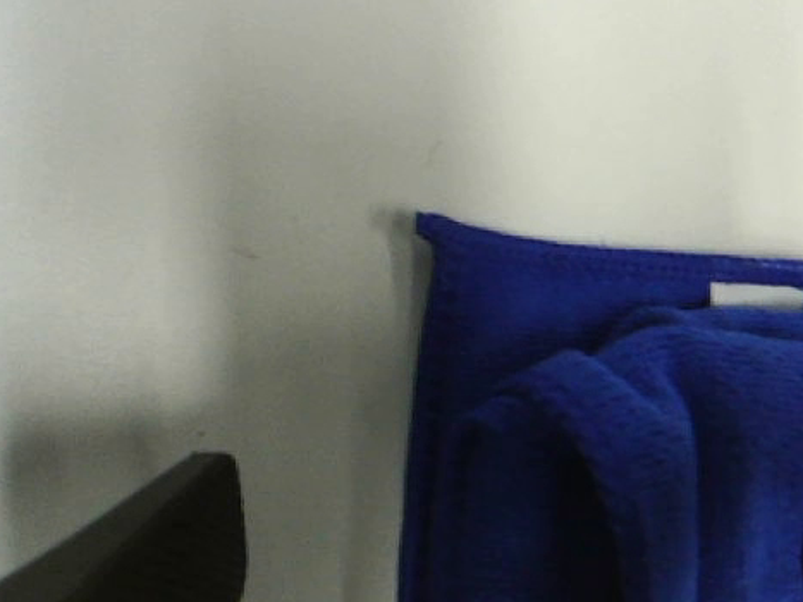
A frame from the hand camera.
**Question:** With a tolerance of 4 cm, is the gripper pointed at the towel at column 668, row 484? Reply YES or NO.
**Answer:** YES

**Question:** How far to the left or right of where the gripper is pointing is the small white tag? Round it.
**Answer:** Right 5 cm

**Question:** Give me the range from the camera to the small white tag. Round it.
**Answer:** About 18 cm

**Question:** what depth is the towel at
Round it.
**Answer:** About 13 cm

